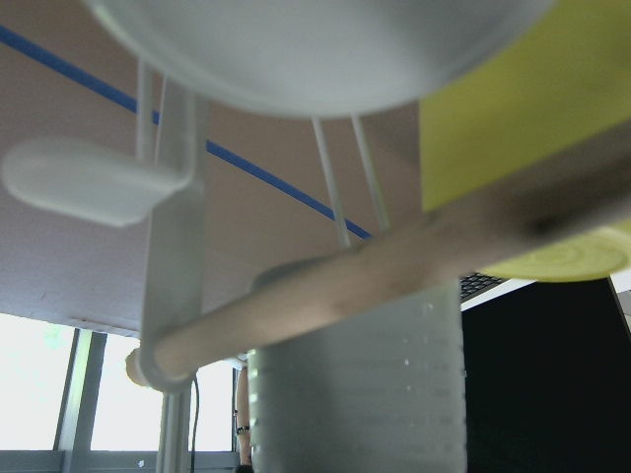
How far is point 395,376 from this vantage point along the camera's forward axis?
0.10 meters

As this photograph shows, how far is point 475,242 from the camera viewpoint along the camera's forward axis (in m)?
0.07

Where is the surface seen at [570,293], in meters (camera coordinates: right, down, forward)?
(0.250, 0.057, 0.448)

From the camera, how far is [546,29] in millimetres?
102

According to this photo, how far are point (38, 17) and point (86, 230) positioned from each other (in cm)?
20.4

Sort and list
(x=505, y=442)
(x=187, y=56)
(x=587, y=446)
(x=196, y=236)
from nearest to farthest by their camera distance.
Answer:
(x=187, y=56)
(x=196, y=236)
(x=587, y=446)
(x=505, y=442)

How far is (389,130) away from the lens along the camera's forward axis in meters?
0.30

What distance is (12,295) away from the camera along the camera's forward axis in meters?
0.49

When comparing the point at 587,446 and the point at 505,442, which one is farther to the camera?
the point at 505,442

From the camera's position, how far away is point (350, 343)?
10.5 centimetres

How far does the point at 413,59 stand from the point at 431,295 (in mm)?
68

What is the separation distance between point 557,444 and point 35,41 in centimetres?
50.0

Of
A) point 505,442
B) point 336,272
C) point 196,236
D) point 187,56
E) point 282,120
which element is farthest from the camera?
point 505,442

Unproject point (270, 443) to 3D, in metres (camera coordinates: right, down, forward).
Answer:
(-0.012, 0.052, 0.114)

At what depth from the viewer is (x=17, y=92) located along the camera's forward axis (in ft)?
0.83

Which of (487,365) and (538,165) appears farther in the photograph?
(487,365)

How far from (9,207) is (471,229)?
0.38 meters

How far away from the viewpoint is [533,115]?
0.10 metres

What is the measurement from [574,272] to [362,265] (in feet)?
0.25

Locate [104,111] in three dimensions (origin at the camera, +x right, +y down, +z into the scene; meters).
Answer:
(-0.127, -0.074, 0.272)

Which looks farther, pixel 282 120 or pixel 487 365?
pixel 487 365

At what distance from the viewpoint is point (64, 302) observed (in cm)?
51.3
